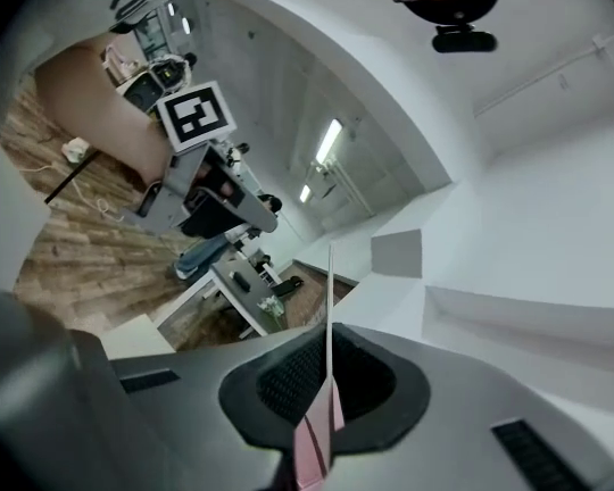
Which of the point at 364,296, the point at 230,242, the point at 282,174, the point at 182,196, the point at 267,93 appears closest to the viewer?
the point at 182,196

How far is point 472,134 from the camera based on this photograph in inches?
33.94

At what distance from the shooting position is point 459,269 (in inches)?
19.02

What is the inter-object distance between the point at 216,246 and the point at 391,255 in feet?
6.12

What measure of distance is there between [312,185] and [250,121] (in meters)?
3.35

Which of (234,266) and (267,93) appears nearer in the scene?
(234,266)

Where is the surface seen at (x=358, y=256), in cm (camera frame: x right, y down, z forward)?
(48.6, 10.4, 157.0)

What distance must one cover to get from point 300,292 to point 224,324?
43.64 inches

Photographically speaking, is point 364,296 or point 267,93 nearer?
point 364,296

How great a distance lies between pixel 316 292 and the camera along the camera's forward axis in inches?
76.94

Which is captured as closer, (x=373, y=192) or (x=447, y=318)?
(x=447, y=318)

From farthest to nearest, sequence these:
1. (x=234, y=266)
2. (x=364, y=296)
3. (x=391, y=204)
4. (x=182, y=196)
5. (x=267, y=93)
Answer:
1. (x=267, y=93)
2. (x=391, y=204)
3. (x=234, y=266)
4. (x=364, y=296)
5. (x=182, y=196)

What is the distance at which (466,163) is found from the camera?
81.4 centimetres

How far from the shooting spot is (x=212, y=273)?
1.08m

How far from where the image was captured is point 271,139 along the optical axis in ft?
18.37

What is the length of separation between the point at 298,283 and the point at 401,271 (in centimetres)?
208.9

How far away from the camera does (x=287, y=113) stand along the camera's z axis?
391.5 cm

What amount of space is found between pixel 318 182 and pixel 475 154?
3.32 metres

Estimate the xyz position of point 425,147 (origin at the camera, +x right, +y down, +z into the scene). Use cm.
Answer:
(68.8, -58.7, 78.2)

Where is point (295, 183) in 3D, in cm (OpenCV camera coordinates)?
(-47.6, -231.0, 622.6)

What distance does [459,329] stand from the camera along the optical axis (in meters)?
0.44

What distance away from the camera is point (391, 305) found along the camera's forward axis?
0.59m

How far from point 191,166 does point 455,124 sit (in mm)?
1602
